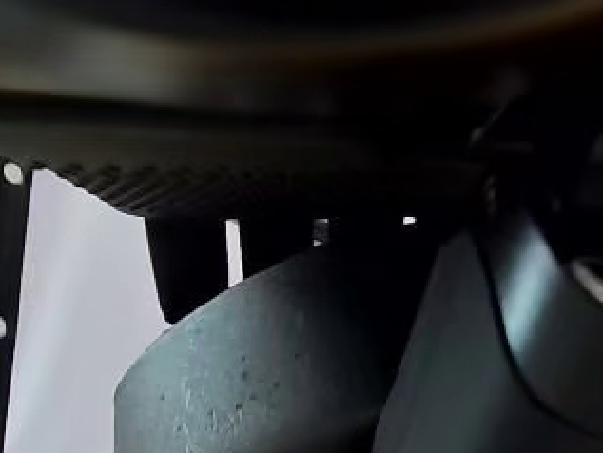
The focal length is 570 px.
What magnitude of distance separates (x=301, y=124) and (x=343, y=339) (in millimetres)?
35

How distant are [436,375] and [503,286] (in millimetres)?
12

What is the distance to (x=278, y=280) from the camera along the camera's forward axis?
0.092 meters

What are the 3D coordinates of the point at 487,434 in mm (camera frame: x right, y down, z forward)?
(18, 20, 52)

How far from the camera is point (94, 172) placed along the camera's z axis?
7.6 centimetres

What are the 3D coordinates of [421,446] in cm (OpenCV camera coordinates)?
(1.3, 2.4, 6.0)

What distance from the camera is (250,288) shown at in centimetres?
9.5

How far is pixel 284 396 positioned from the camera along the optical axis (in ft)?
0.268

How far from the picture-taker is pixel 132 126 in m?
0.061

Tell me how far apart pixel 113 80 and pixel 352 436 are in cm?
5.1

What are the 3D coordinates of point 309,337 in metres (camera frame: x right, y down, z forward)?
(0.001, 0.017, 0.084)

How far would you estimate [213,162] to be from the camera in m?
0.066

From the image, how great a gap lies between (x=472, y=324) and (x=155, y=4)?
0.129 feet

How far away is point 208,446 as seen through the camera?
0.282ft

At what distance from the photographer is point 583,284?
4.7cm

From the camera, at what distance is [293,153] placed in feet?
0.204

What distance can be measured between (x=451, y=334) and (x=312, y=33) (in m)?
0.031
